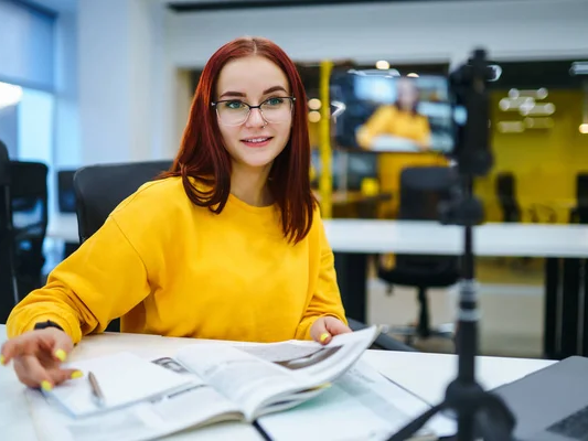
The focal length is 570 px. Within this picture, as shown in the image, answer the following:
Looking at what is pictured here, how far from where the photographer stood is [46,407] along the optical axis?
30.7 inches

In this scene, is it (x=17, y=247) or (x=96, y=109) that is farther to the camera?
(x=96, y=109)

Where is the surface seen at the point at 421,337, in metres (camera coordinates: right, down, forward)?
(0.80, 0.74, 3.62)

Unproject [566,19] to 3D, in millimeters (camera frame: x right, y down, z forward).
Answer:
(2401, -1774, 5088)

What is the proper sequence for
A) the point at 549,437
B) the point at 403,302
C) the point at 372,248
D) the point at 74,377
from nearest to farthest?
the point at 549,437 → the point at 74,377 → the point at 372,248 → the point at 403,302

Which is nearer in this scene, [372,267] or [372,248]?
[372,248]

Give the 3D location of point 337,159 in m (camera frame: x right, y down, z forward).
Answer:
(0.44, -0.63, 5.92)

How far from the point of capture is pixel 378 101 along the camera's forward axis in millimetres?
5708

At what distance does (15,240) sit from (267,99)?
107 centimetres

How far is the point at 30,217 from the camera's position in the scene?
2.17 metres

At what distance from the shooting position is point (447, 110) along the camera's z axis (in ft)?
2.03

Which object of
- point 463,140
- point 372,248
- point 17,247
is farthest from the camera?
point 372,248

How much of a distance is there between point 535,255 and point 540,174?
3.45 m

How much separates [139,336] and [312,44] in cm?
479

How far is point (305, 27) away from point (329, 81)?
567mm

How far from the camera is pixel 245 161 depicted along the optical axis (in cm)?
119

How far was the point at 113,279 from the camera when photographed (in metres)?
1.07

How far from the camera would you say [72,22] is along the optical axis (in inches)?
223

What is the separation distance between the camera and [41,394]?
2.71 feet

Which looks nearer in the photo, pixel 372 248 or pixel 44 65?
pixel 372 248

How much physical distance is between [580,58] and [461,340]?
557cm

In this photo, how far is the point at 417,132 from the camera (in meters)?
5.66

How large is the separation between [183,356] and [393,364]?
1.16 ft
